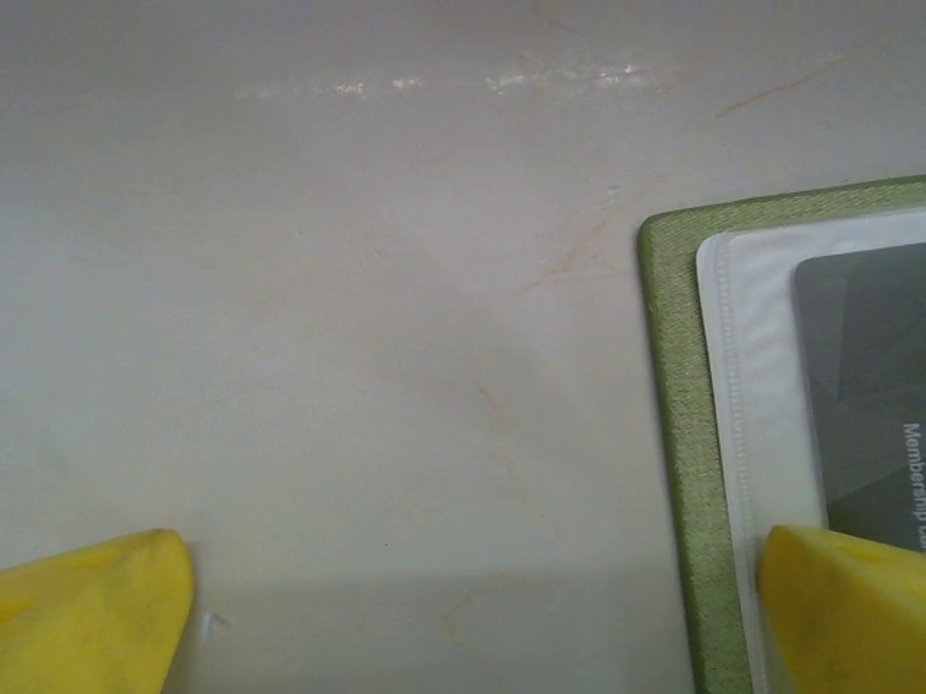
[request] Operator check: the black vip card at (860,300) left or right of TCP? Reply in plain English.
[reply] To line up with the black vip card at (860,300), the gripper must shift right.
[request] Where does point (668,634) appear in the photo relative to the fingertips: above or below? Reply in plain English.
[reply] Point (668,634) appears below the fingertips in the photo.
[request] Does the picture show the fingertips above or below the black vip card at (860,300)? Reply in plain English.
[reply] The fingertips appear below the black vip card at (860,300) in the picture.
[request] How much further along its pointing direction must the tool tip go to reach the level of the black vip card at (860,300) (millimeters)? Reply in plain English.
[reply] The forward distance from the fingertips along the gripper's pointing direction to the black vip card at (860,300) is 25 mm.
